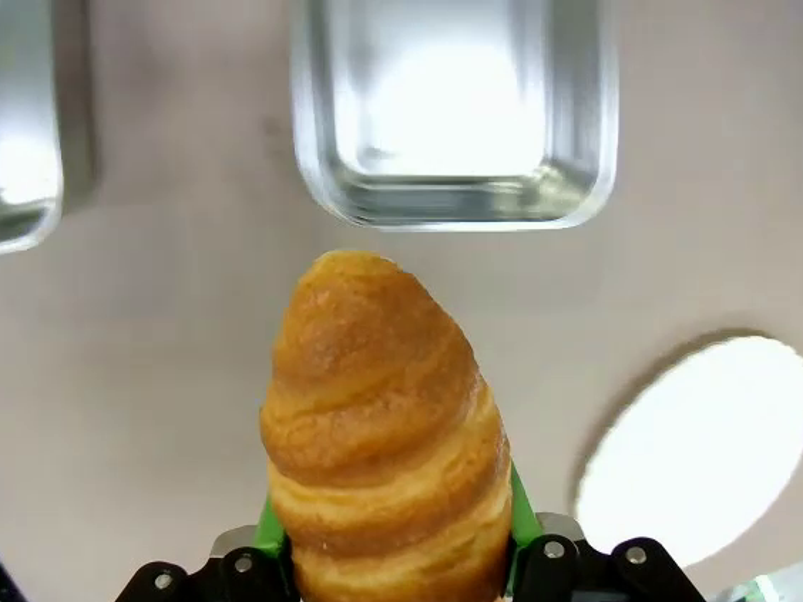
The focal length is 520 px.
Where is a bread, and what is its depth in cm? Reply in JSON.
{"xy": [387, 447], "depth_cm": 9.2}
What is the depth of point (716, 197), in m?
0.25
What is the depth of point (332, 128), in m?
0.23
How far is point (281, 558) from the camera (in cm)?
10.6
